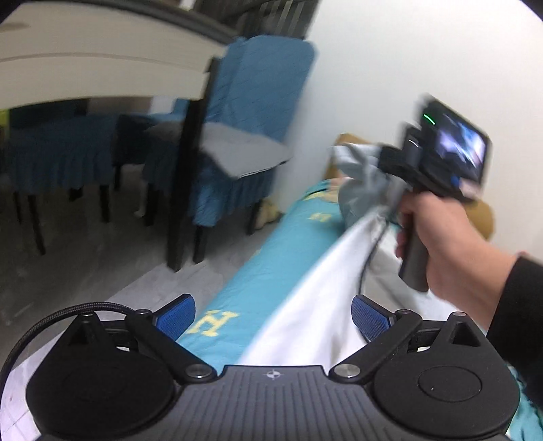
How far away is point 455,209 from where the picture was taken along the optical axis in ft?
0.601

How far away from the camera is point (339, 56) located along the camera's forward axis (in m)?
0.951

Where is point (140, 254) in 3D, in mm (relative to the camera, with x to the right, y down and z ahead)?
(-509, 69, 871)

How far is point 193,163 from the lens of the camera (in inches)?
26.76

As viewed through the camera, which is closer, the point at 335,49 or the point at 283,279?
the point at 283,279

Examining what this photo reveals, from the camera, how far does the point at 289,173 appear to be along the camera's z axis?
1254 millimetres

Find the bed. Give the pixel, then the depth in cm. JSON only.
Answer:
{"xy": [258, 271], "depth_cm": 37.6}

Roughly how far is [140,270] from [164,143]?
0.448 meters

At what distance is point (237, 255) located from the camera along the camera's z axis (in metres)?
1.060

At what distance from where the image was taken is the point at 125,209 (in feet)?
3.525

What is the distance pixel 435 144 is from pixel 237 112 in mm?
1011

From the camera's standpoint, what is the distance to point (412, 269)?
0.740 feet

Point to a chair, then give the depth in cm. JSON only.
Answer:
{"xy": [251, 112], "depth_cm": 99.0}

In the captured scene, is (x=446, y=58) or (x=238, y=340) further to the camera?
(x=446, y=58)

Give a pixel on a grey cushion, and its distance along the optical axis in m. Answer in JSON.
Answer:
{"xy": [244, 149], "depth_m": 0.786}

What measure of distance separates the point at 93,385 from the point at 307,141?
1.239 m

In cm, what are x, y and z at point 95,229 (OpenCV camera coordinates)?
(-75.9, -3.3, 88.3)

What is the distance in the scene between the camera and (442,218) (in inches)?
7.14

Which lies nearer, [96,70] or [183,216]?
[96,70]

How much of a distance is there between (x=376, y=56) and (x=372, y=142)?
0.438 meters

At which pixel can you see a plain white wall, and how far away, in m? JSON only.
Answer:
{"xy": [390, 68], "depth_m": 0.883}
